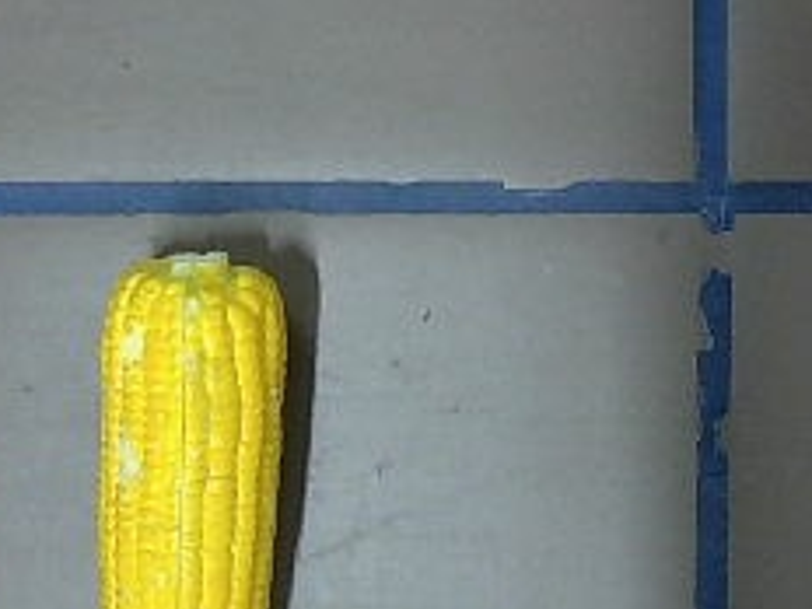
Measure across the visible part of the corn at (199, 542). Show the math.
Actual size ≈ 4.8 cm
Endpoints: (98, 540), (269, 544)
Size in pixels = √((269 - 98)² + (544 - 540)²) = 171 px
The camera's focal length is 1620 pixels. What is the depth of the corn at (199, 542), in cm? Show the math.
Depth = focal length × actual size / size in pixels = 1620 × 4.8 / 171 = 45.5 cm
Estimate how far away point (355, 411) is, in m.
0.493
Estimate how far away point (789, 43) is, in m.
0.474
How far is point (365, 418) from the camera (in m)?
0.493
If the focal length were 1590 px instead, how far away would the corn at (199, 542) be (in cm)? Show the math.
Depth = focal length × actual size / size in pixels = 1590 × 4.8 / 171 = 44.6 cm
